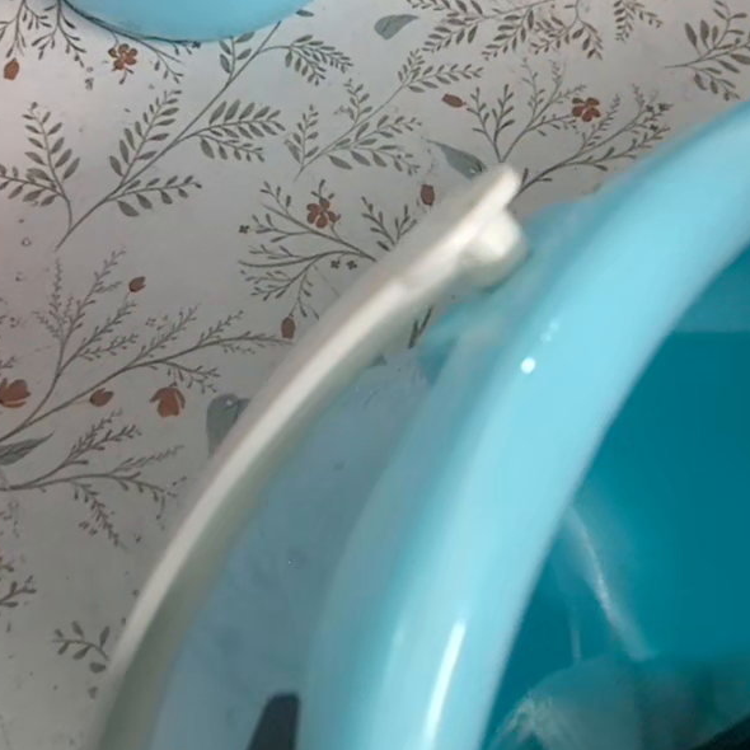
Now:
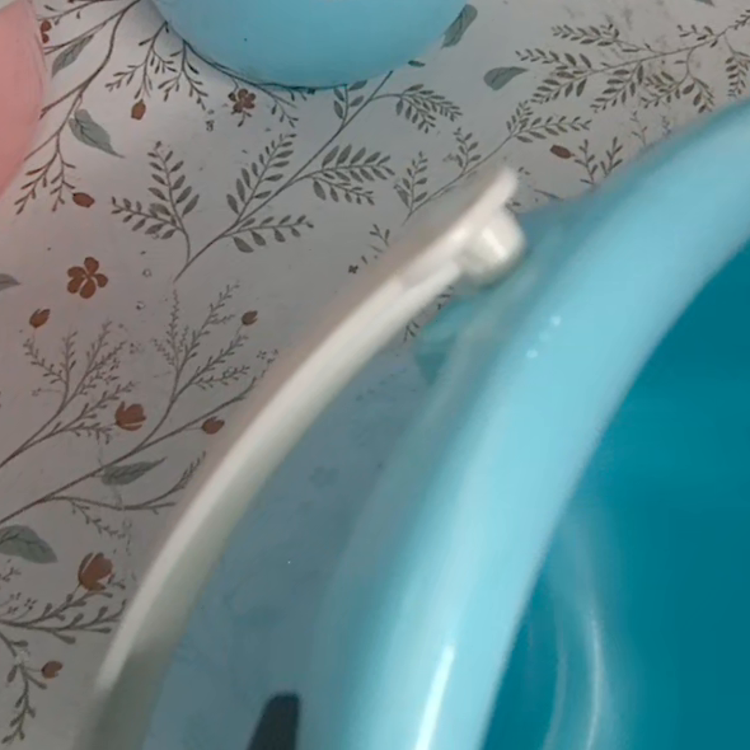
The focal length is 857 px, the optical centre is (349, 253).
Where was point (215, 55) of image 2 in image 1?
[91, 8]
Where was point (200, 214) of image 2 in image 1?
[81, 178]
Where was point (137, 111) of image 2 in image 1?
[10, 70]
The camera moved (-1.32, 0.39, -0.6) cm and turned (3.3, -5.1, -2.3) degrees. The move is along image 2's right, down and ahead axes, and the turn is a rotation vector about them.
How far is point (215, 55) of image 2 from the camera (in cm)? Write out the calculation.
Match in image 1: (91, 8)
Lens distortion: small, but non-square pixels can throw off triangulation
Depth by eye ≈ 38.7 cm
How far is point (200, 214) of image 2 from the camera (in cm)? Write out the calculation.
Match in image 1: (81, 178)
Lens distortion: small
With the camera's turn undone = (81, 178) rotated by (-3.3, 5.1, 2.3) degrees = (166, 220)
Shift in x = 166 - 200 = -34 px
Pixels from centre = 166 - 349 = -183 px
Depth = (focal length · move right - pixels from centre · move ahead) / shift = (857 · (-1.32) - (-183) · (-0.6)) / (-34) = (-1131.24 - 109.8) / (-34) = -1241.04 / (-34) = 36.5 cm
